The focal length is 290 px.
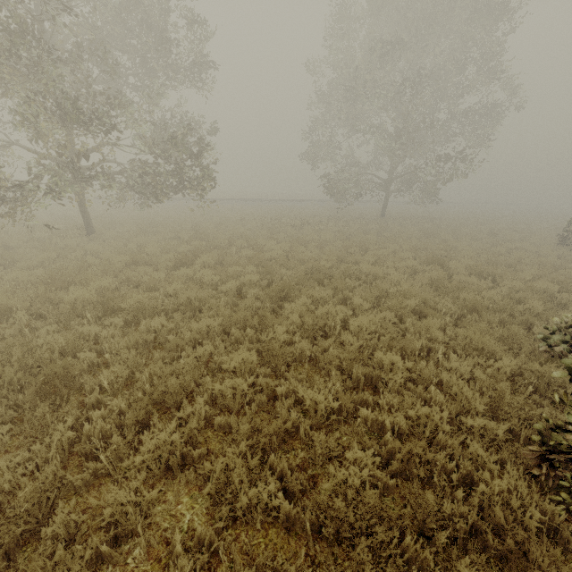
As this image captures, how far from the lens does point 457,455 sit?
3.66 metres

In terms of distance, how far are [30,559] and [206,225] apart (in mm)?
16688

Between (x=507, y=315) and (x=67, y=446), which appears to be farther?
(x=507, y=315)

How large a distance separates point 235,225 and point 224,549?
58.7 ft

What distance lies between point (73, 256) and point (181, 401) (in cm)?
920

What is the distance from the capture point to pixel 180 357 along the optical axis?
5.69 m

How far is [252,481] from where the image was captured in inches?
124

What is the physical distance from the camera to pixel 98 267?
9.44 meters

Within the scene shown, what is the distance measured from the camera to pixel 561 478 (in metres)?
3.50

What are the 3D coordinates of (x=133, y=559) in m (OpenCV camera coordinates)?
(-1.48, 2.65, 2.78)

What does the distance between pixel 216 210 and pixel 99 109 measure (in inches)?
655

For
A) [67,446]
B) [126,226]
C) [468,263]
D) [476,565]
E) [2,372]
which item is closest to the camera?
[476,565]

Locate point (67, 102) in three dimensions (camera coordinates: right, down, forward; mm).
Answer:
(-6477, -5444, 8477)

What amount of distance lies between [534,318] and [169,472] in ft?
28.8

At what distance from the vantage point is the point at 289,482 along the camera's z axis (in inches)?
132

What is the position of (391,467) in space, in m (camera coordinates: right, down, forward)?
(1.30, 2.23, 3.51)

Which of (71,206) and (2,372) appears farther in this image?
(71,206)

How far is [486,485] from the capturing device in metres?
3.39

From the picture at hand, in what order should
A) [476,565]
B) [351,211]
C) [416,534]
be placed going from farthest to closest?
[351,211], [416,534], [476,565]

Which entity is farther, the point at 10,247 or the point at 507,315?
the point at 10,247

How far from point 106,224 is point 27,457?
52.6ft

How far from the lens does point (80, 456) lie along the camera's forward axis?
3734 millimetres
